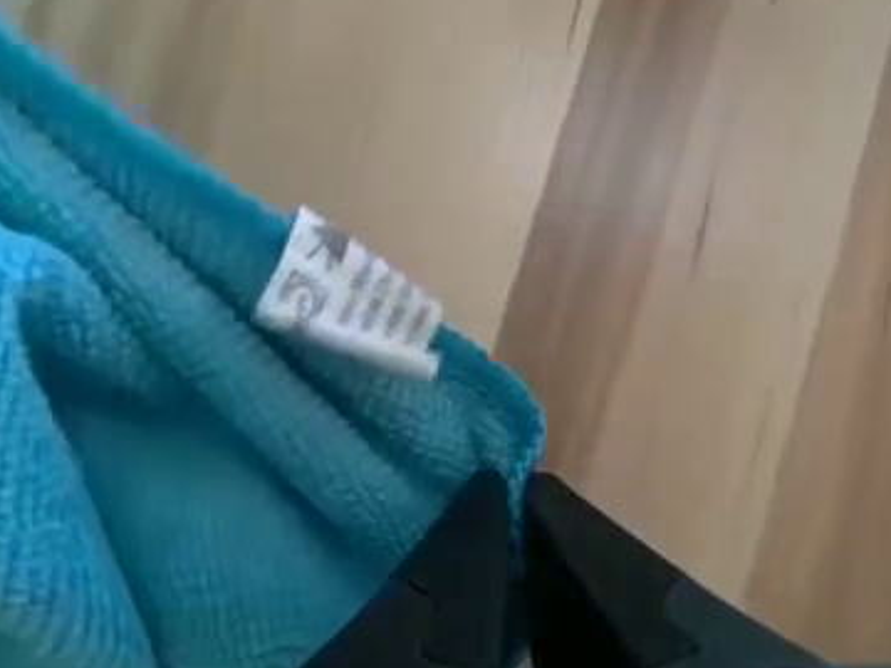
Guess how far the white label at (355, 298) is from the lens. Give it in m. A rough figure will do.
0.11 m

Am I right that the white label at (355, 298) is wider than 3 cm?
no

